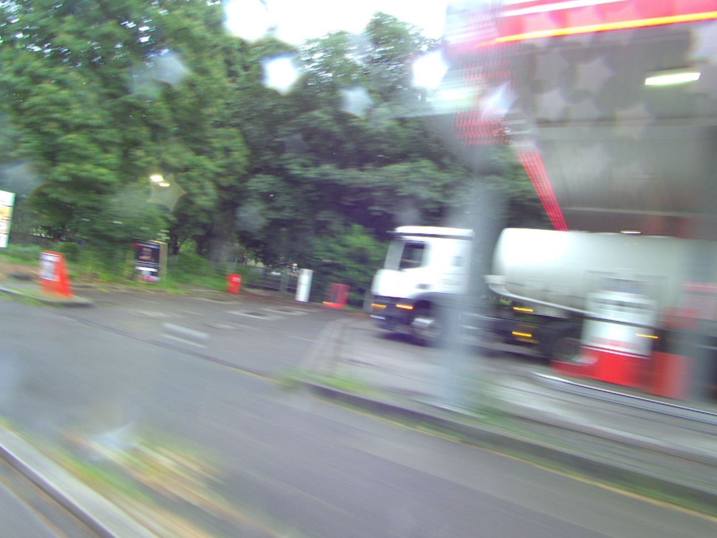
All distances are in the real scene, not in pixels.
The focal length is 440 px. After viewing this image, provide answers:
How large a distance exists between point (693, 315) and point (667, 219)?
7437 millimetres

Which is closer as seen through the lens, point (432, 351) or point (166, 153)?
point (432, 351)

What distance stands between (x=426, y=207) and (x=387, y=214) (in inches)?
82.4

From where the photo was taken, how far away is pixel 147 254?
16.1 meters

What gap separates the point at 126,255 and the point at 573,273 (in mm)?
14022

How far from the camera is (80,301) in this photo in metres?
9.91

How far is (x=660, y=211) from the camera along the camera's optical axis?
1312 cm

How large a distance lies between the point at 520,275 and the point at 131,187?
12.9 meters

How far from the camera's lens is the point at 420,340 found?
11.3 meters

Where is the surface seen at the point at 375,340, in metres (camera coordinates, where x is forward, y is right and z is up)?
(11.20, 0.45, -1.76)

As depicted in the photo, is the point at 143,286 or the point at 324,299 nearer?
the point at 143,286

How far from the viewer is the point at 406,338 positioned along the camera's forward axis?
40.3 feet

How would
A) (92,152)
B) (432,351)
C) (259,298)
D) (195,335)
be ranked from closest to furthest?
1. (195,335)
2. (432,351)
3. (92,152)
4. (259,298)

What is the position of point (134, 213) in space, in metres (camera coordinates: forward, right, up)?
(14.97, -7.39, 1.75)

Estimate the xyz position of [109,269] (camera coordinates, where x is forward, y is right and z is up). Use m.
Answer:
(15.14, -8.32, -0.04)

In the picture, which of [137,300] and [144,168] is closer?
[137,300]

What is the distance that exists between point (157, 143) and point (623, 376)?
57.9ft

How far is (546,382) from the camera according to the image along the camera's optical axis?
7.90 meters

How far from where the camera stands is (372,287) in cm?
1905

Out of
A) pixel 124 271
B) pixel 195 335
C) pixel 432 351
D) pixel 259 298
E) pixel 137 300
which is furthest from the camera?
pixel 259 298

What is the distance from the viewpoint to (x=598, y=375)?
7.77m

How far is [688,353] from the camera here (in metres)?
7.05

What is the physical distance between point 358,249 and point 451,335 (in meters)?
13.7
